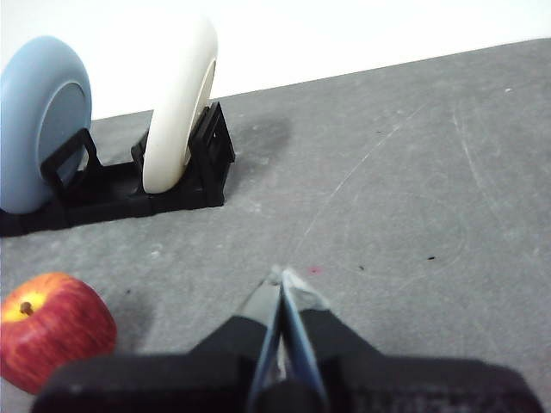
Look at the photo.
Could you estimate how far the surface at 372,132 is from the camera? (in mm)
501 mm
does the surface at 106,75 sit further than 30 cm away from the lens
yep
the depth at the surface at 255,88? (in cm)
76.0 cm
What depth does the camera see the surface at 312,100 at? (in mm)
641 mm
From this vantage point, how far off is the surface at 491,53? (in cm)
66.1 cm
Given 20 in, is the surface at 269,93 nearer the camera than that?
nope
